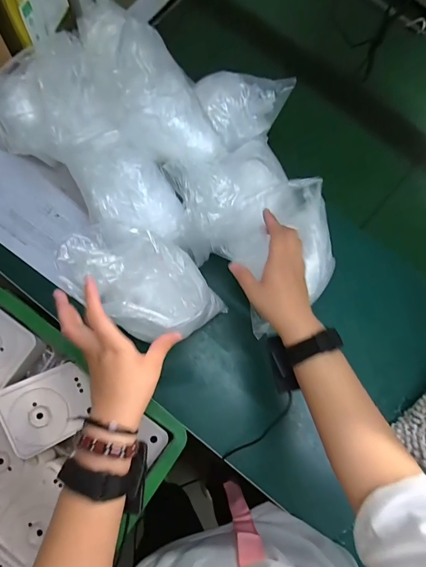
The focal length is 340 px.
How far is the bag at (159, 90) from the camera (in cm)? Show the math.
Edges: (93, 5), (199, 160)
Physical size ≈ 25.0 cm
Size in the image = √((199 − 93)² + (160 − 5)²) = 188 px
Distance = focal length × physical size ÷ size in the image = 340 × 25.0 ÷ 188 = 45.2 cm
